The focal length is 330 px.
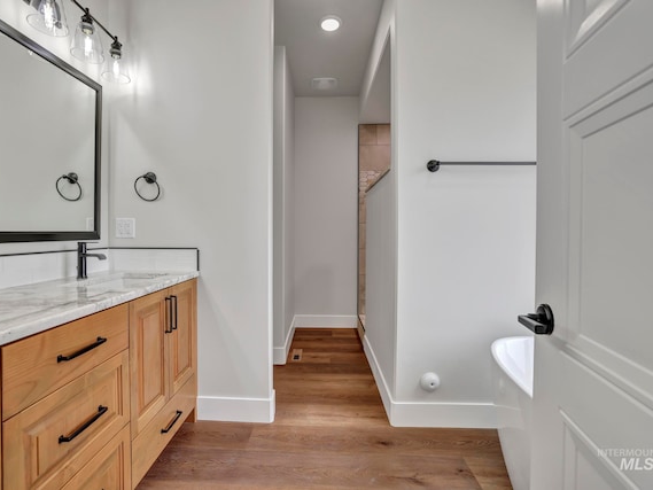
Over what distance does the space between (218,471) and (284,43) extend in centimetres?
296

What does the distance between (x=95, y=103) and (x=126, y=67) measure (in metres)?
0.30

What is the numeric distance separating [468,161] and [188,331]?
179cm

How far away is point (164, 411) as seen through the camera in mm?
1450

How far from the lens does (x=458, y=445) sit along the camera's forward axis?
172 centimetres

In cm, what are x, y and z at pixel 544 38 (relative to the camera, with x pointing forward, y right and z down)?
(84, 54, -51)

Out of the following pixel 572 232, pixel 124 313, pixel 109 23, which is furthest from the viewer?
pixel 109 23

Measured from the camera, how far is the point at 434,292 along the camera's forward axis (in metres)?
1.87

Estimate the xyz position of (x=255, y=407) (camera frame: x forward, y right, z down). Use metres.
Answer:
(1.88, -0.41, 0.93)

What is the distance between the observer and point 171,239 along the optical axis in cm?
186

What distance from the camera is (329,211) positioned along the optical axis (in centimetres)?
376

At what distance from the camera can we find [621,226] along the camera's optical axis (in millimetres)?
594

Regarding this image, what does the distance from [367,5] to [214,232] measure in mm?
1872

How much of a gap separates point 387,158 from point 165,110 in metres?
2.51

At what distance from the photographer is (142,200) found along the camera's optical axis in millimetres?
1857

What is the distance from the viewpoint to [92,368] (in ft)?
3.19

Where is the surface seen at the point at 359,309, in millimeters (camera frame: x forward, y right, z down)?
(3665, 359, 709)

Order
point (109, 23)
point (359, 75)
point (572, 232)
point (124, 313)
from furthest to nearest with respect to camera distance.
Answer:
point (359, 75) → point (109, 23) → point (124, 313) → point (572, 232)

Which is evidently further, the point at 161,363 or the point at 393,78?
the point at 393,78

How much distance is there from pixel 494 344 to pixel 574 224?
114 centimetres

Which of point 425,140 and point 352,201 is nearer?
point 425,140

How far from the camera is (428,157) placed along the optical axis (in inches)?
73.0

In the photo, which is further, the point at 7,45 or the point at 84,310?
the point at 7,45
